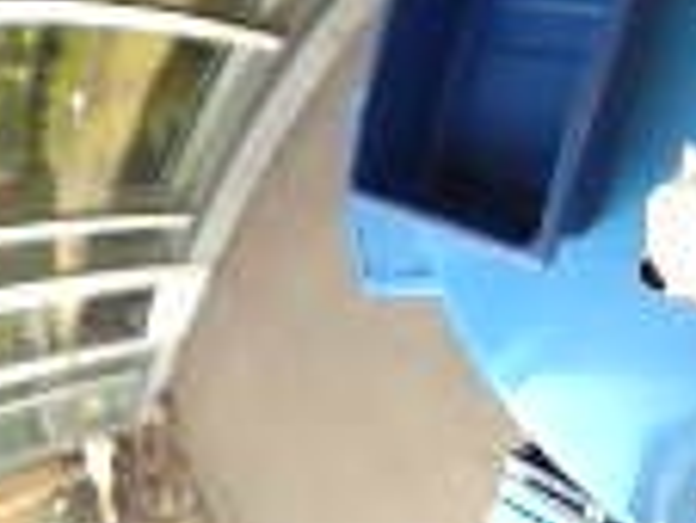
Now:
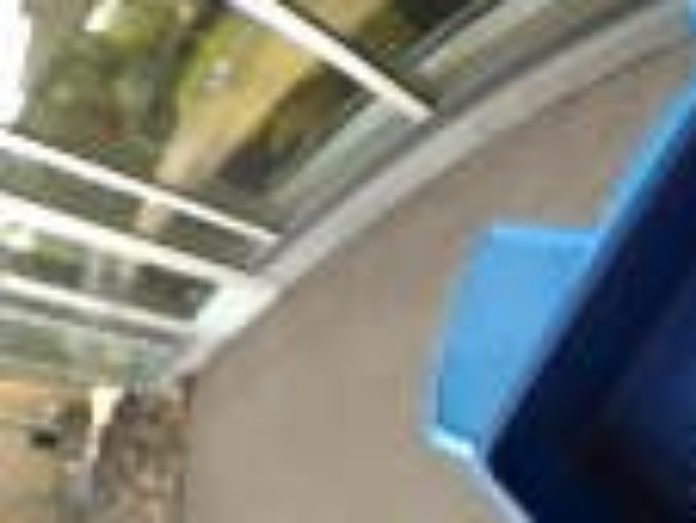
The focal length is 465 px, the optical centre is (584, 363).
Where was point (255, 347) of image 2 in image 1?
[210, 331]
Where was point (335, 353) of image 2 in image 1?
[280, 295]
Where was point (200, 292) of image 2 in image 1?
[141, 304]
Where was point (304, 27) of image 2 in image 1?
[147, 14]
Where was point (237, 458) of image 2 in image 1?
[234, 437]
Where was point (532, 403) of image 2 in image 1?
[373, 135]
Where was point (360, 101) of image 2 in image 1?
[217, 62]
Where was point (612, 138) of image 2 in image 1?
out of view
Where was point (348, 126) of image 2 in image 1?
[214, 88]
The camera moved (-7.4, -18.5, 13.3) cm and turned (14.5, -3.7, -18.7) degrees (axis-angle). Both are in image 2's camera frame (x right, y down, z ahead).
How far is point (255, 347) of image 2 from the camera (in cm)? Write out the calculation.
In image 1: (210, 331)
Lens distortion: too large to triangulate
Depth by eye ≈ 238.2 cm
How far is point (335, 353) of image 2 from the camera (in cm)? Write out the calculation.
In image 1: (280, 295)
Lens distortion: too large to triangulate
Depth by eye ≈ 188.1 cm
